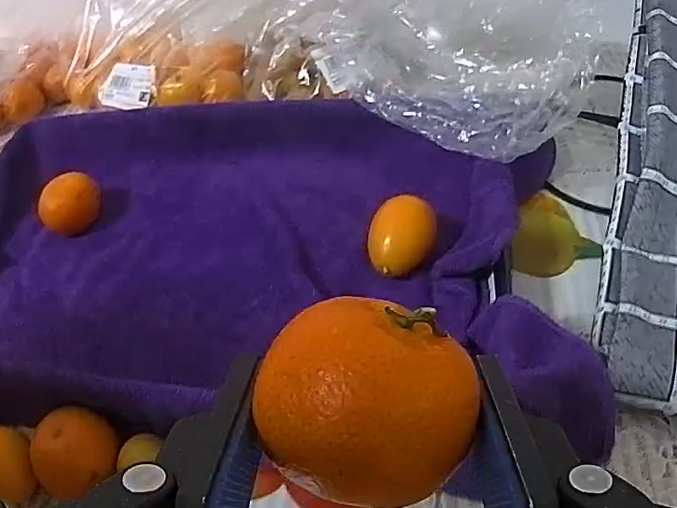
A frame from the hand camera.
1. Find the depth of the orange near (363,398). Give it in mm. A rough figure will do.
90
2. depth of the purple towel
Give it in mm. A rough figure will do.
323
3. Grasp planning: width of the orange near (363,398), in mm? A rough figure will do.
40
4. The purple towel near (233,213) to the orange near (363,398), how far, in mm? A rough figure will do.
247
